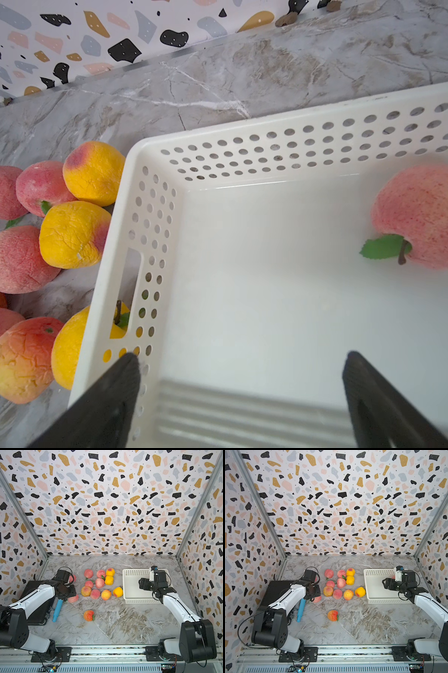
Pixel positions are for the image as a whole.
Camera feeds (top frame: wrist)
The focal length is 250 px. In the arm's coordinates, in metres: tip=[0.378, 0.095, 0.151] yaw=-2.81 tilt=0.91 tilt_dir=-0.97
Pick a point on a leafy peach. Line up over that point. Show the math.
Leafy peach: at (439, 215)
Where the gripper would land: (294, 351)
Offset right in the picture ~ 0.102 m
Offset up in the picture ~ 0.074 m
Picture right, in the arm's axes = (cos(yaw), sin(yaw)) = (cos(-2.81), sin(-2.81)) = (-0.946, -0.326)
Picture up, in the arm's axes = (-sin(yaw), cos(yaw)) = (0.326, -0.946)
Move = offset right * picture right + offset up * picture up = 0.102 * (-0.946, -0.326) + 0.074 * (0.326, -0.946) = (-0.072, -0.103) m
Target = tip + move = (0.378, 0.095) + (-0.072, -0.103) = (0.306, -0.008) m
Length of the move = sqrt((-0.072)**2 + (-0.103)**2) = 0.126 m
Lined up to begin with (within 0.02 m)? 0.126 >= 0.02, so no
